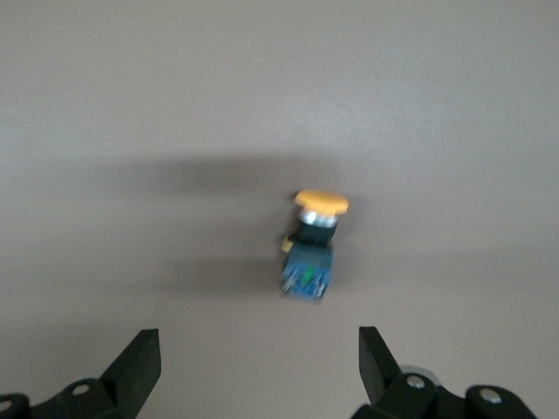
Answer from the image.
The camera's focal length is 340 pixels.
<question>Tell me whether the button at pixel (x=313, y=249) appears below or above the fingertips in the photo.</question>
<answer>above</answer>
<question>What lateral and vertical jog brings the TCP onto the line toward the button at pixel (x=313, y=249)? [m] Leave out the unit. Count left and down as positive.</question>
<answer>-0.036, -0.019</answer>
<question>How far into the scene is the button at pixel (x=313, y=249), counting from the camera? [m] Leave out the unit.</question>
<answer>0.259</answer>
